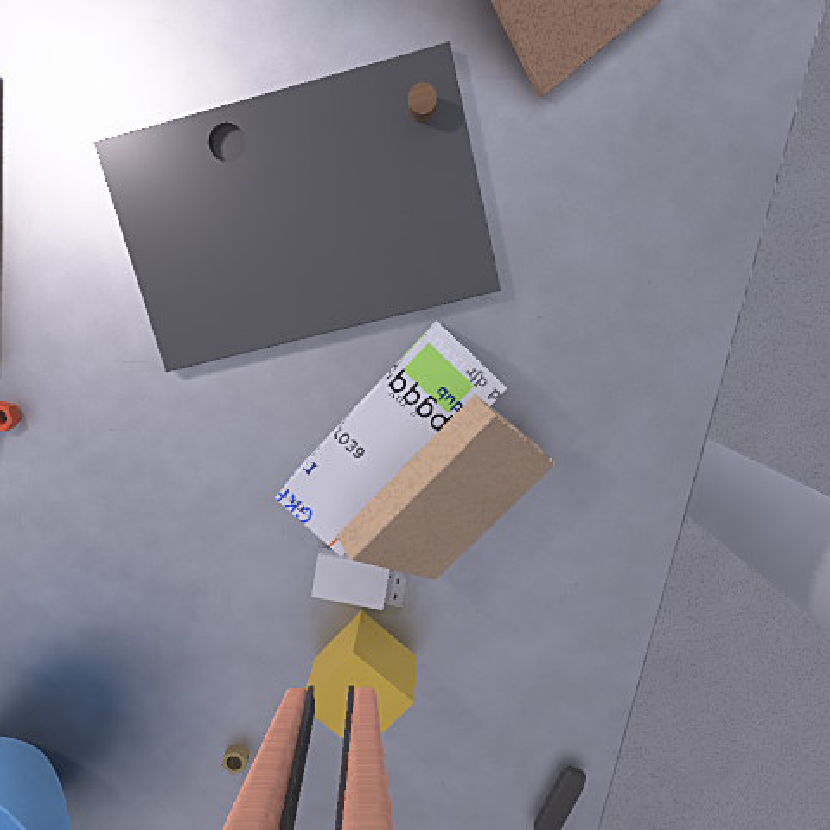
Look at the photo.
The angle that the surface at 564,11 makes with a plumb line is 65 deg.
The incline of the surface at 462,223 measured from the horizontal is 0 deg.
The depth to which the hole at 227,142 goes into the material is 6 mm.
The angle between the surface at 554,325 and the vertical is 90 deg.
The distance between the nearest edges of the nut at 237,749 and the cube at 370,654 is 69 mm.
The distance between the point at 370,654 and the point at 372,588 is 31 mm.
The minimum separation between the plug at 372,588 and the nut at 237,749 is 103 mm.
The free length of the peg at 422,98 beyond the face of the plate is 12 mm.
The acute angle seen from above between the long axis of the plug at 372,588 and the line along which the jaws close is 9 deg.
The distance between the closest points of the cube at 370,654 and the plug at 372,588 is 7 mm.
